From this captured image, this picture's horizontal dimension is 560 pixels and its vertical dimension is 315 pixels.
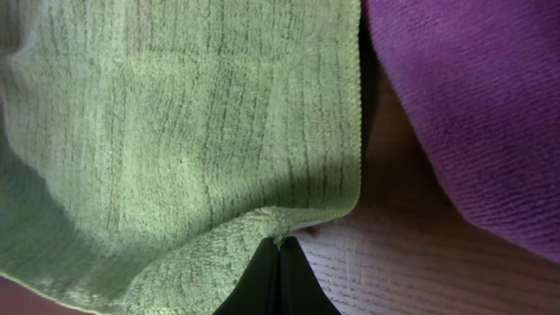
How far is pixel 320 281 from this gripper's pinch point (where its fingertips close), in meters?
0.047

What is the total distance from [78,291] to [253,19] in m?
0.177

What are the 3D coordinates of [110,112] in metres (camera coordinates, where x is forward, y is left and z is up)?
(0.170, 0.100, 0.026)

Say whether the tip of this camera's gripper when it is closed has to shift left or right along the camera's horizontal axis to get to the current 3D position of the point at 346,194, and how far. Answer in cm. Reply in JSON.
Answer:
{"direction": "right", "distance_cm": 3.0}

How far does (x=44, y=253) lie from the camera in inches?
6.96

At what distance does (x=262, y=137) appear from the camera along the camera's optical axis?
0.442ft

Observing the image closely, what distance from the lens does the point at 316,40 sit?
0.126 metres

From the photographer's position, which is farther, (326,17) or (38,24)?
(38,24)

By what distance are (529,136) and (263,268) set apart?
0.091 metres

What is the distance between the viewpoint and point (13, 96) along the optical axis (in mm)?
199

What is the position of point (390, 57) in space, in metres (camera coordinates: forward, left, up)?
(0.112, -0.045, 0.039)

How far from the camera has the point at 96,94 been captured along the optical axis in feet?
0.568

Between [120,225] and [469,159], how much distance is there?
182mm

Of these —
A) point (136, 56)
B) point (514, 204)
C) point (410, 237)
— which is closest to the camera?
point (514, 204)

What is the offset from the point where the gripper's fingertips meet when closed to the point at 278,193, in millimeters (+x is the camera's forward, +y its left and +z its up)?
(37, -1, 17)

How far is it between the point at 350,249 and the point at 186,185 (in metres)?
0.087

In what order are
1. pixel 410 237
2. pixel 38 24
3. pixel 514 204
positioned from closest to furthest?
1. pixel 514 204
2. pixel 410 237
3. pixel 38 24

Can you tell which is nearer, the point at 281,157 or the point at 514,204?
the point at 514,204

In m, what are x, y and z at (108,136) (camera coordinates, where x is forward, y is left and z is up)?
(0.170, 0.102, 0.012)

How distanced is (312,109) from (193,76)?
0.066 meters

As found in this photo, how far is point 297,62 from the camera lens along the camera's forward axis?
13.0 cm

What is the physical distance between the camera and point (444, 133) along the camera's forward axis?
0.102m

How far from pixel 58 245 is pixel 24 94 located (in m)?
0.108

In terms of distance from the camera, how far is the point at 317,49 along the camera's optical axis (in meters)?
0.126

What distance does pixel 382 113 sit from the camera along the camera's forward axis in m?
0.120

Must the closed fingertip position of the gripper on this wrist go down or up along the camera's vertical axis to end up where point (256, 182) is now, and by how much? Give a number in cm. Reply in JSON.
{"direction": "up", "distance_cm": 2.2}
